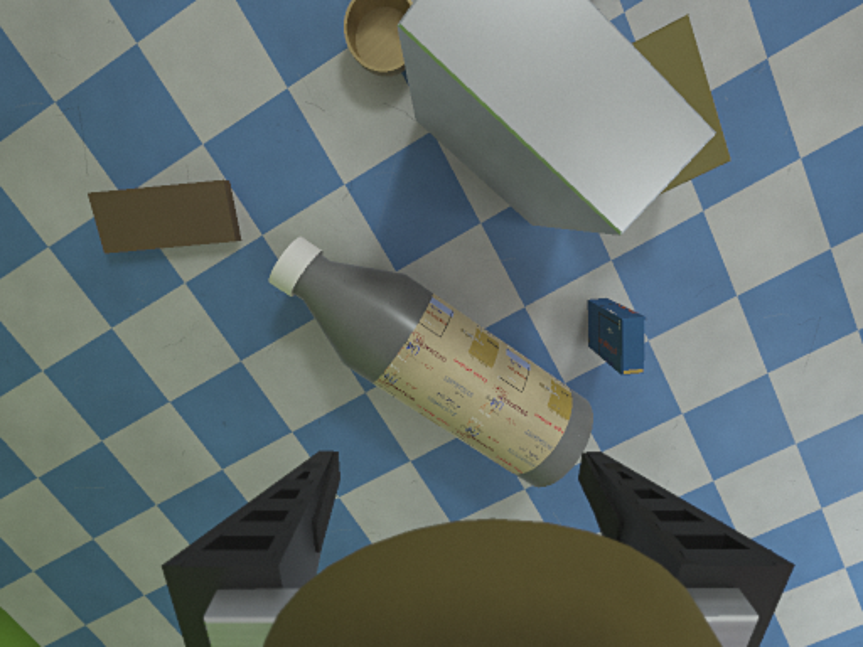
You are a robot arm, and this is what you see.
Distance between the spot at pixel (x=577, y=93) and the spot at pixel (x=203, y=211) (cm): 21.1
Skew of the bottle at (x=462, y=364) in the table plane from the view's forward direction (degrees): 56
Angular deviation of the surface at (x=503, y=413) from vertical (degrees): 81
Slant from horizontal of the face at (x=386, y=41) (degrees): 0
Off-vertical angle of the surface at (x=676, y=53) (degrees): 90
